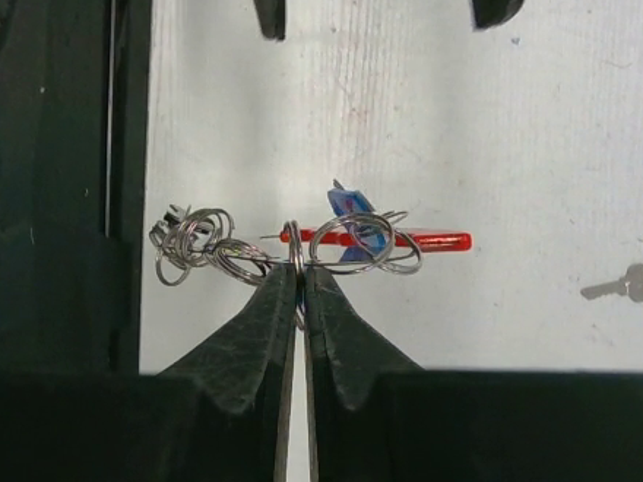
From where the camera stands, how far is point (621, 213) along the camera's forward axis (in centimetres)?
37.4

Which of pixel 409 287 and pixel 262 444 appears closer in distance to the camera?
pixel 262 444

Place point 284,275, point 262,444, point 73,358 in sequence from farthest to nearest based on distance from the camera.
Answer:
point 73,358
point 284,275
point 262,444

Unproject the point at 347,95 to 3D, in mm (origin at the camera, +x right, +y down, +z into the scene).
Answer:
(15, -88, 344)

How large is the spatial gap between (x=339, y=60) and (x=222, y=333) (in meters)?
0.274

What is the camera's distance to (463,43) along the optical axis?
0.348 metres

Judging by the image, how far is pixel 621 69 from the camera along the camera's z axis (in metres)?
0.362

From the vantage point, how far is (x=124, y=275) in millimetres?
346

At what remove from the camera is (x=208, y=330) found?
1.158ft

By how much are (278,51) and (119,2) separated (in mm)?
97

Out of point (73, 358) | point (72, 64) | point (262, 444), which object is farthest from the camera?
point (73, 358)

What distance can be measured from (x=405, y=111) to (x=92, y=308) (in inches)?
8.79

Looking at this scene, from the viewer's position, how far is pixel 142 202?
34.2cm

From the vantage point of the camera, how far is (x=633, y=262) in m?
0.379

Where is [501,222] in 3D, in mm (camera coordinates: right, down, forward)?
(114, -12, 366)

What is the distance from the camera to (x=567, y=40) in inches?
14.01

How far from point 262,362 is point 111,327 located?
29.1cm

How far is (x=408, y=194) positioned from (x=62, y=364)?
23.3cm

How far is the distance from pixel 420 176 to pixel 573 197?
102 millimetres

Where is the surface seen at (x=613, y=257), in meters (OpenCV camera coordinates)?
(0.190, 0.011, 0.377)

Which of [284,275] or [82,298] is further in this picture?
[82,298]

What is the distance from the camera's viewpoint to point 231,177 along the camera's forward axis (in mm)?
342

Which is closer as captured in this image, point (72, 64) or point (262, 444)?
point (262, 444)
